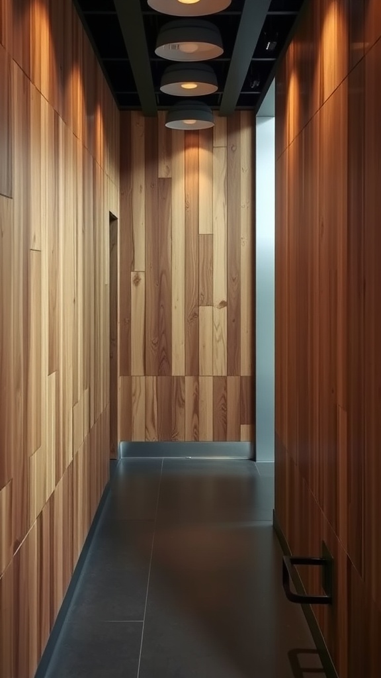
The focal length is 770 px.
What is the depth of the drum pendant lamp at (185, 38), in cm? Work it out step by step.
Edges: (156, 41), (222, 42)
Actual size: about 37.1 cm
Size in the image = sqrt((222 - 156)^2 + (42 - 41)^2) = 66 px
Distance = focal length * actual size / size in the image = 770 * 37.1 / 66 = 432.8 cm
